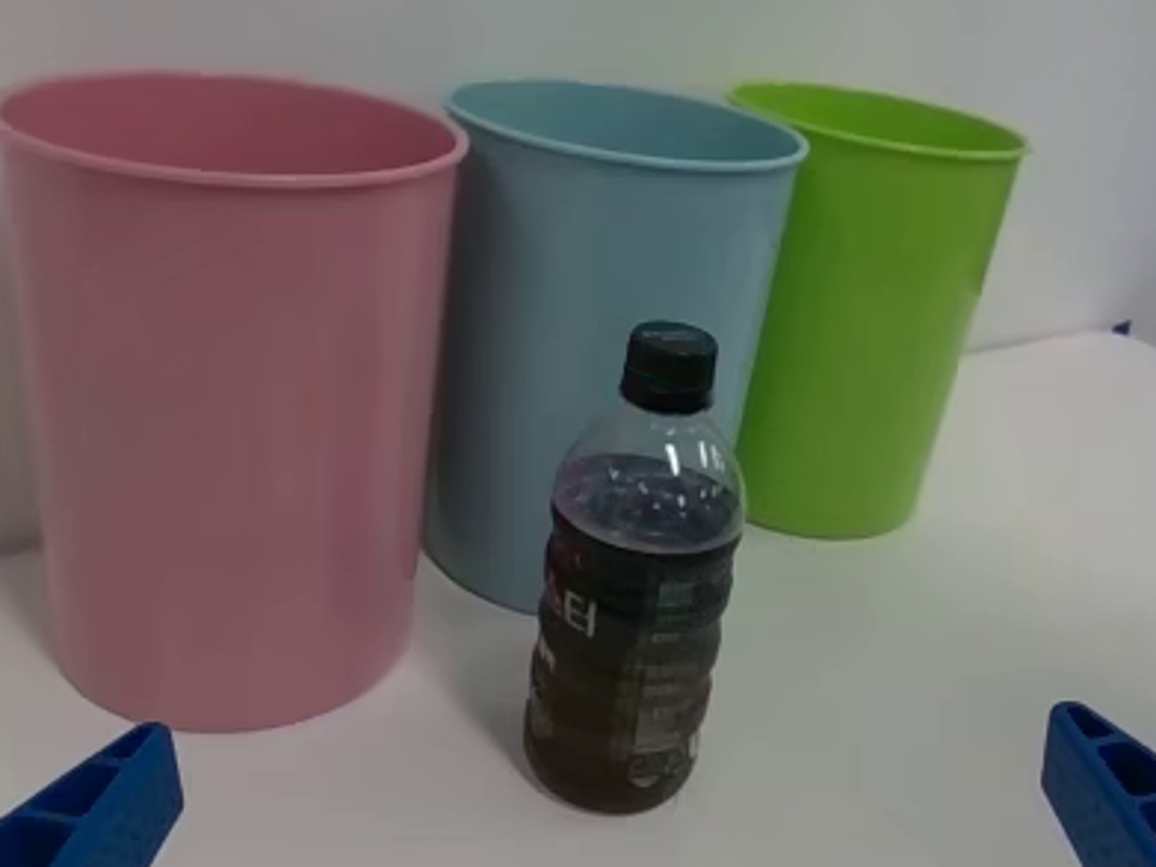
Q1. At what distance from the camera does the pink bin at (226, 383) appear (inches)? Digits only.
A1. 15.4

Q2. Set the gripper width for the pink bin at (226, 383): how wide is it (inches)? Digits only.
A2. 5.6

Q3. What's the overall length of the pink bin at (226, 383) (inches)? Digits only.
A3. 10.6

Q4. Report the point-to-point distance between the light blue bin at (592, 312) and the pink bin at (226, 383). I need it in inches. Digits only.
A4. 6.2

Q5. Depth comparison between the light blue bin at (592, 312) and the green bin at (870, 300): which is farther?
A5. green bin

